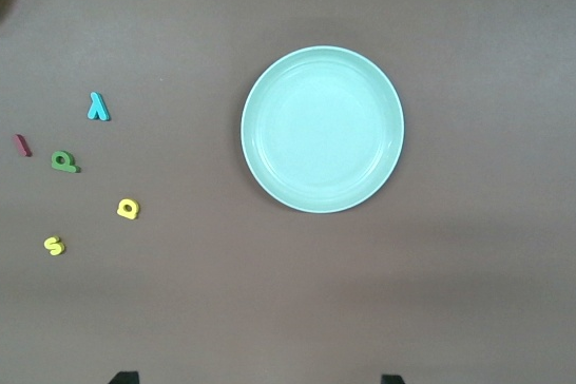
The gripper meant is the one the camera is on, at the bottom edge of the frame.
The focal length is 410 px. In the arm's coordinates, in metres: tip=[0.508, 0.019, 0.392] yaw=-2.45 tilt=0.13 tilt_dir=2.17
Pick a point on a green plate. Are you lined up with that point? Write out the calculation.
Green plate: pixel (322, 119)
Going straight down, the gripper lands at: (282, 205)
Error right in the image: about 0.052 m
Error up in the image: about 0.111 m
Image right, in the arm's axes = (cos(yaw), sin(yaw)) = (cos(-2.45), sin(-2.45)) = (-0.770, -0.638)
Image up, in the arm's axes = (-sin(yaw), cos(yaw)) = (0.638, -0.770)
Move = error right * image right + error up * image up = 0.052 * (-0.770, -0.638) + 0.111 * (0.638, -0.770) = (0.031, -0.119) m
Goal = tip + move = (0.508, 0.019) + (0.031, -0.119) = (0.539, -0.100) m
Distance to move = sqrt(0.031^2 + (-0.119)^2) = 0.123 m
Lined up (within 0.02 m)? 0.123 >= 0.02, so no
